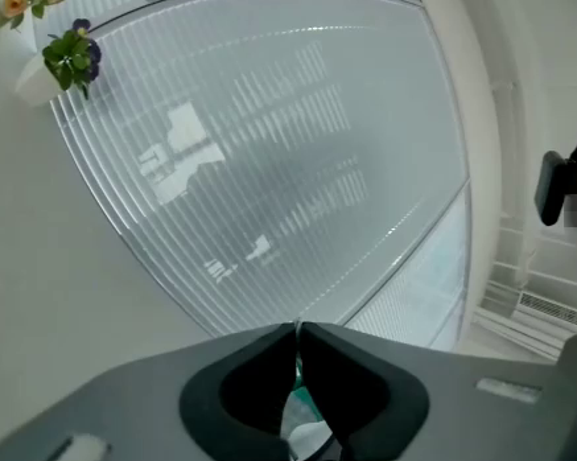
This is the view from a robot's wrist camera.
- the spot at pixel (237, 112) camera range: 412 millimetres
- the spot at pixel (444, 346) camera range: 1563 millimetres
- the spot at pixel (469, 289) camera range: 1462 millimetres
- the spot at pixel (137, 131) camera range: 334 millimetres
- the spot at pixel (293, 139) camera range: 482 millimetres
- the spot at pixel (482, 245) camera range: 1404 millimetres
